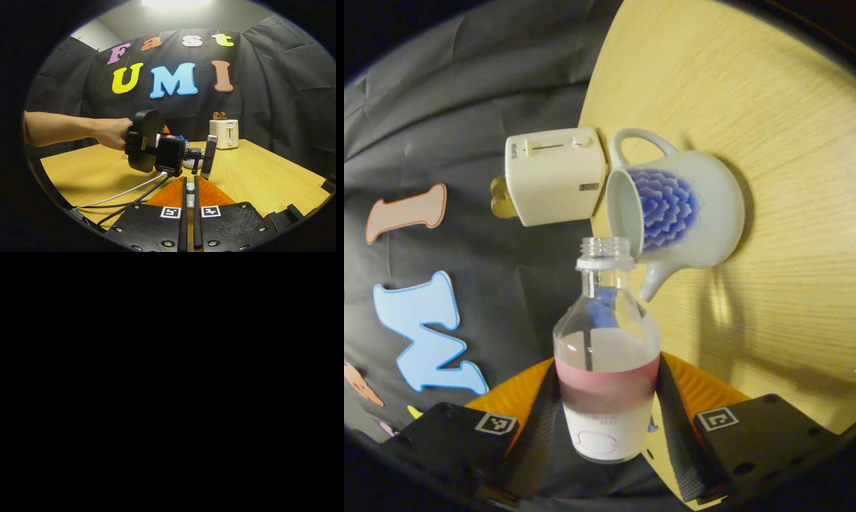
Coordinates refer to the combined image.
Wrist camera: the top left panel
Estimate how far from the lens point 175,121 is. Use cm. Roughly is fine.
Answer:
77 centimetres
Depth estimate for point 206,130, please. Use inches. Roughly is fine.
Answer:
29 inches
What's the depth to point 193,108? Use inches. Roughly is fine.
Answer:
29 inches
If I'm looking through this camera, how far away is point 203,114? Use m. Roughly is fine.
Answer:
0.73 metres
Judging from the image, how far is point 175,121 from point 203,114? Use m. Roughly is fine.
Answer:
0.20 metres
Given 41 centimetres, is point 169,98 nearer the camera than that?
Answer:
no
